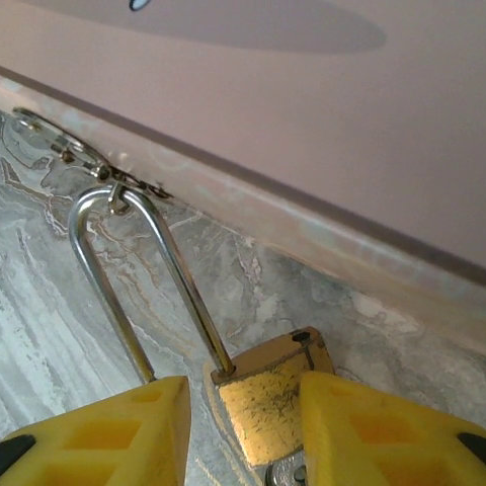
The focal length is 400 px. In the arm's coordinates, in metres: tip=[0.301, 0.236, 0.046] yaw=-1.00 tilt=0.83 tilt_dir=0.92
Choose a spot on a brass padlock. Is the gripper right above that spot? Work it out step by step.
Brass padlock: pixel (256, 384)
Spot straight below the gripper: (254, 392)
Offset right in the picture ≈ 0.001 m
Offset up in the picture ≈ 0.002 m
Picture right, in the arm's axes = (cos(yaw), sin(yaw)) = (cos(-1.00), sin(-1.00)) = (0.540, -0.841)
Picture up, in the arm's axes = (-sin(yaw), cos(yaw)) = (0.841, 0.540)
Move = offset right · picture right + offset up · picture up = 0.001 · (0.540, -0.841) + 0.002 · (0.841, 0.540) = (0.002, 0.000) m
New position = tip + move = (0.301, 0.236) + (0.002, 0.000) = (0.303, 0.236) m
Distance to move = √(0.002² + 0.000²) = 0.002 m
Lined up (within 0.02 m)? 0.002 < 0.02, so yes
